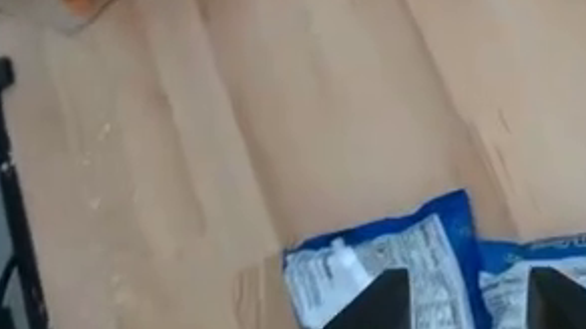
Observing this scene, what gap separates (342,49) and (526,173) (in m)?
0.147

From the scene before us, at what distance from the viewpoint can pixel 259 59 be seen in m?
0.455

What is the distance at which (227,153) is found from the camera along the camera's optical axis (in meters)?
0.454

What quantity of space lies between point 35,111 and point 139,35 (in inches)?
4.41

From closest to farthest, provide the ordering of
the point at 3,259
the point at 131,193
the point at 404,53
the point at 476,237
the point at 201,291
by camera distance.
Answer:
the point at 476,237 < the point at 404,53 < the point at 201,291 < the point at 131,193 < the point at 3,259

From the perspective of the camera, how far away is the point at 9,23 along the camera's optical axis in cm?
59.7

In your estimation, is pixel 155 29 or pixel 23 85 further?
pixel 23 85

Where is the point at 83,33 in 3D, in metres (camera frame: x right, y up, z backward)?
(-0.160, 0.103, -0.549)

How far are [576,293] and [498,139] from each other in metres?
0.282

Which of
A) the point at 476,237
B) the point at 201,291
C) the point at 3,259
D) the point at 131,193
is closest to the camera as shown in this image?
the point at 476,237

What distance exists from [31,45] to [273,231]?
0.942ft

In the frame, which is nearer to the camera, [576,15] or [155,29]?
[576,15]

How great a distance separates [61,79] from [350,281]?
1.038 ft

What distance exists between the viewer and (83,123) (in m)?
0.529

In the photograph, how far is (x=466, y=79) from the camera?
14.73 inches

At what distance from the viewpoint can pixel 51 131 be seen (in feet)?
1.788

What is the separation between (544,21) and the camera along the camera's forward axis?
1.168 feet

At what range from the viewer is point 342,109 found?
16.30 inches

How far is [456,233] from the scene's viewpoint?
0.339 meters

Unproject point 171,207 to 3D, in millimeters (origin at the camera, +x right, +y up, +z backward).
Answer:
(-80, -30, -469)

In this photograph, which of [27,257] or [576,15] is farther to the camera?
[27,257]

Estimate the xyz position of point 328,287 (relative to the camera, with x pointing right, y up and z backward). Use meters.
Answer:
(0.020, -0.068, -0.357)

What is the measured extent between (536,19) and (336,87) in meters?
0.132
